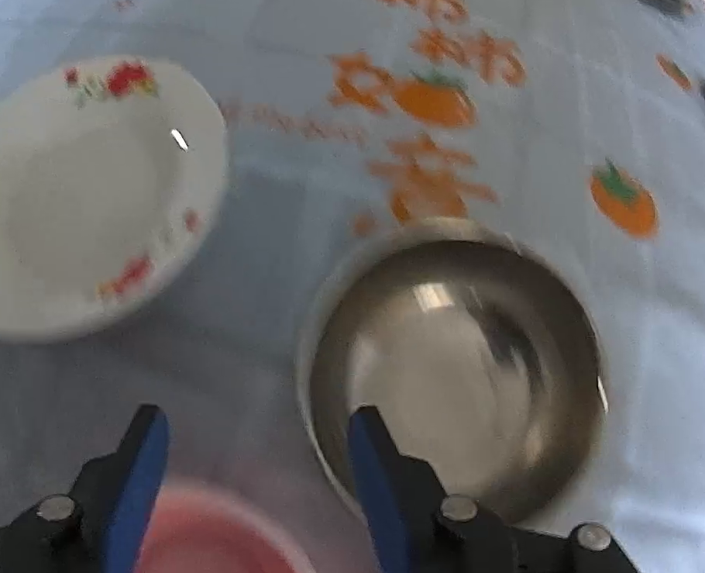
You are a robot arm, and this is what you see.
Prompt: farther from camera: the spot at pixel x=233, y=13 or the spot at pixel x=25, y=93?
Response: The spot at pixel x=233, y=13

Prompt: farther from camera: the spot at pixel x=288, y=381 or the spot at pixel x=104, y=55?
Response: The spot at pixel x=104, y=55

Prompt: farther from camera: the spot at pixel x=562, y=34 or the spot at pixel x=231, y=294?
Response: The spot at pixel x=562, y=34

